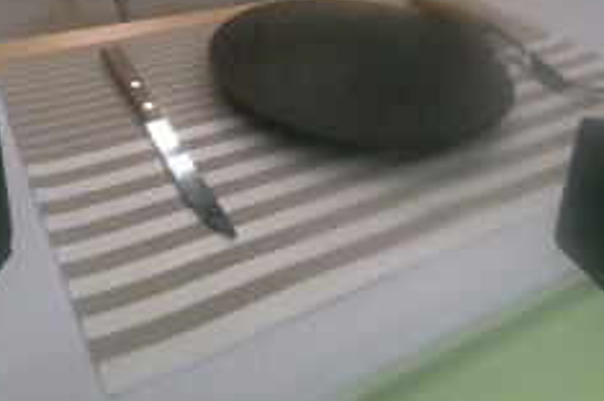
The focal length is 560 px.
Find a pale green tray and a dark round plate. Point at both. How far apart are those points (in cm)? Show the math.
Pale green tray: at (561, 371), depth ≈ 22.1 cm
Dark round plate: at (350, 68), depth ≈ 41.1 cm
Offset across the image ≈ 14.7 cm
Depth offset = 41.1 − 22.1 = 19.0 cm
Total distance = √(offset across the image² + depth offset²) = √(14.7² + 19.0²) = 24.0 cm
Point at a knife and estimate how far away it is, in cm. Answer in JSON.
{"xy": [194, 188], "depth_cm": 30.4}
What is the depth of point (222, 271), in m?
0.260
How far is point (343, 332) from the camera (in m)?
0.236
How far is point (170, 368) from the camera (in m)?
0.219
